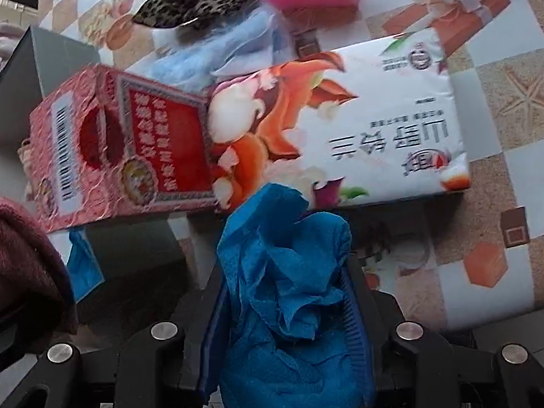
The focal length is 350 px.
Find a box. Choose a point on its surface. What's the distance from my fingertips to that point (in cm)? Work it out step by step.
Where the fingertips would meet: pixel (290, 270), depth ≈ 12.9 cm
Box: pixel (358, 124), depth ≈ 18.6 cm
Forward = object depth − fingertip depth = 18.6 − 12.9 = 5.7 cm
Right of the fingertips ≈ 3.7 cm
Down from the fingertips ≈ -6.3 cm
Distance = √(forward² + right² + down²) = √(5.7² + 3.7² + (-6.3)²) = 9.3 cm
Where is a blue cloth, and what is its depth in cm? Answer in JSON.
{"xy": [288, 384], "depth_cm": 9.4}
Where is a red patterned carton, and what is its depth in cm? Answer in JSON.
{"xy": [119, 144], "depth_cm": 15.6}
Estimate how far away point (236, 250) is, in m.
0.101
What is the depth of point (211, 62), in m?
0.259
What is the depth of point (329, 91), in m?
0.194
